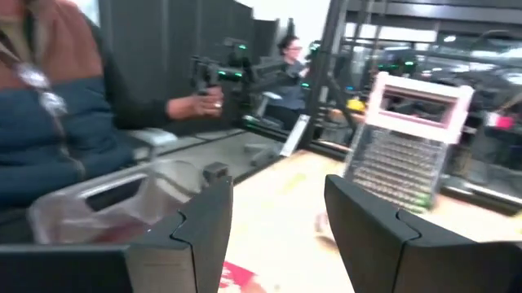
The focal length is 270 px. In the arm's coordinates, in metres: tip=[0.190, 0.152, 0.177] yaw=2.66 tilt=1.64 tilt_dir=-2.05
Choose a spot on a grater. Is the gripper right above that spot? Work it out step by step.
Grater: pixel (409, 146)
Where the gripper would land: below the picture
Error right in the picture ≈ 0.187 m
Error up in the picture ≈ 0.227 m
Picture right, in the arm's axes = (cos(yaw), sin(yaw)) = (cos(2.66), sin(2.66)) = (-0.886, 0.463)
Picture up, in the arm's axes = (-sin(yaw), cos(yaw)) = (-0.463, -0.886)
Move = error right * picture right + error up * picture up = 0.187 * (-0.886, 0.463) + 0.227 * (-0.463, -0.886) = (-0.271, -0.115) m
Goal = tip + move = (0.190, 0.152) + (-0.271, -0.115) = (-0.081, 0.037) m
Distance to move = sqrt((-0.271)^2 + (-0.115)^2) = 0.294 m
Lined up (within 0.02 m)? 0.294 >= 0.02, so no
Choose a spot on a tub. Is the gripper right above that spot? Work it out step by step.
Tub: pixel (106, 203)
Where the gripper would land: below the picture
Error right in the picture ≈ -0.160 m
Error up in the picture ≈ 0.148 m
Picture right, in the arm's axes = (cos(yaw), sin(yaw)) = (cos(2.66), sin(2.66)) = (-0.886, 0.463)
Picture up, in the arm's axes = (-sin(yaw), cos(yaw)) = (-0.463, -0.886)
Move = error right * picture right + error up * picture up = -0.160 * (-0.886, 0.463) + 0.148 * (-0.463, -0.886) = (0.073, -0.205) m
Goal = tip + move = (0.190, 0.152) + (0.073, -0.205) = (0.263, -0.053) m
Distance to move = sqrt(0.073^2 + (-0.205)^2) = 0.218 m
Lined up (within 0.02 m)? 0.218 >= 0.02, so no
